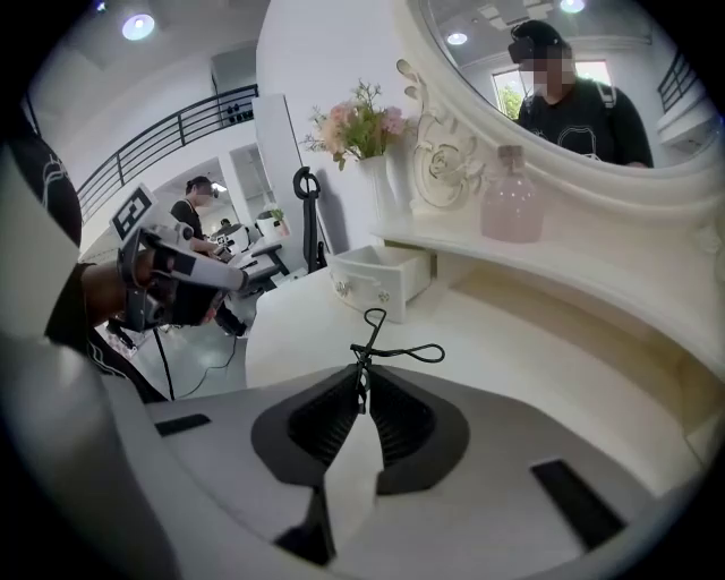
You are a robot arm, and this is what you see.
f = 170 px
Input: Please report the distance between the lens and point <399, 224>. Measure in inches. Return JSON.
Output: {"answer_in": 12.8}
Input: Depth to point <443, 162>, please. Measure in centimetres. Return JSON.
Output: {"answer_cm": 23.5}
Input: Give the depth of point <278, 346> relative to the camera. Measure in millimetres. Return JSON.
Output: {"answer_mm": 236}
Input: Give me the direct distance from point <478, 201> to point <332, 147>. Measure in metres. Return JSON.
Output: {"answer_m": 0.291}
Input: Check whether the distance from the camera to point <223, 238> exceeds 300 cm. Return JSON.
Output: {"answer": false}
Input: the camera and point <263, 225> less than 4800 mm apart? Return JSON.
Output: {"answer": true}
